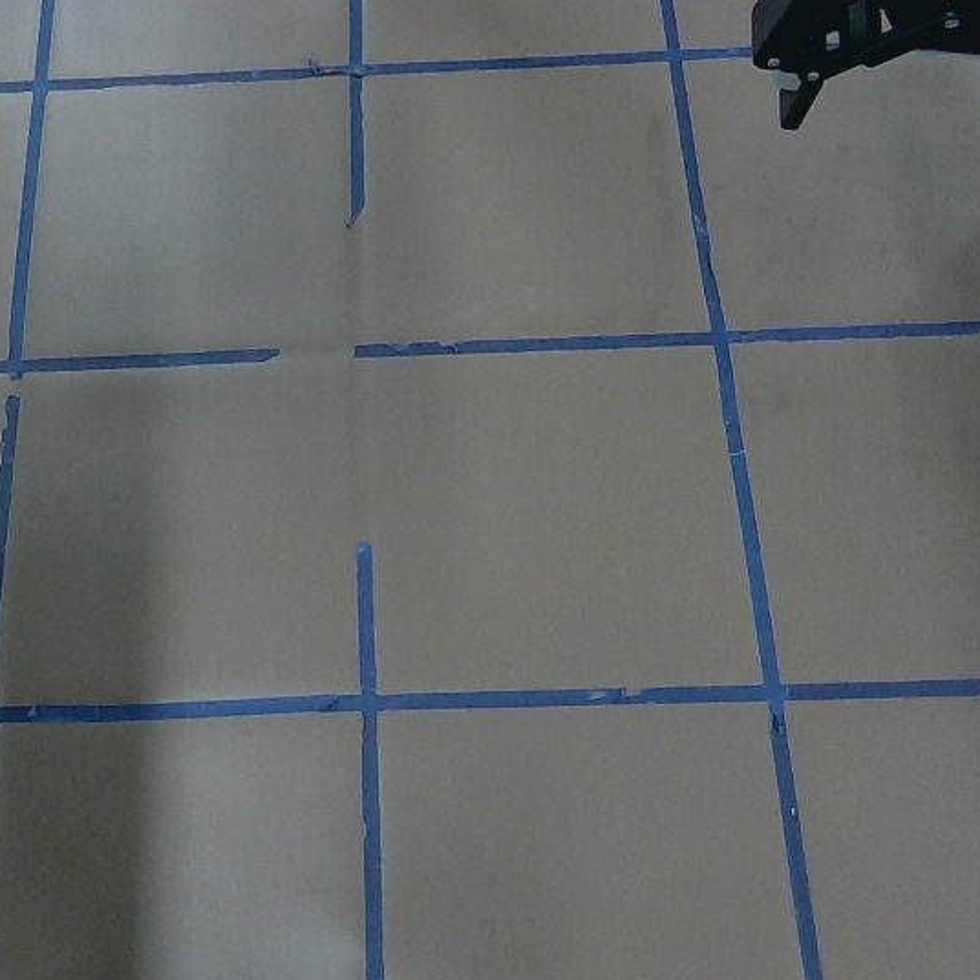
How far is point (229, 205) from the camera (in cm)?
94.1
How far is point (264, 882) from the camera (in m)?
0.745
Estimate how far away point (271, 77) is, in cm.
98.3
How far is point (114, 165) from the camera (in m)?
0.956
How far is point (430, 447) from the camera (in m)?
0.854
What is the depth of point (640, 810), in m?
0.751
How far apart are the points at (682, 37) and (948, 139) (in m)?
0.205
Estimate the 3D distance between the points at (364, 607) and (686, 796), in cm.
22.0
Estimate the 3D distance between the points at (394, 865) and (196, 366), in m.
0.349
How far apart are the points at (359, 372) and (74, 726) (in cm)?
29.5
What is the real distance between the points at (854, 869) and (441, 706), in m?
0.251
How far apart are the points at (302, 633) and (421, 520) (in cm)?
10.7
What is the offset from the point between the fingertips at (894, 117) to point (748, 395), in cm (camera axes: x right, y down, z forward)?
3.0, 12.9, 29.1
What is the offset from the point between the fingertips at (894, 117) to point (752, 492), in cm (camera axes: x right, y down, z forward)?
2.3, 19.1, 26.3
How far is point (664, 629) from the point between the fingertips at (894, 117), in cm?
35.9
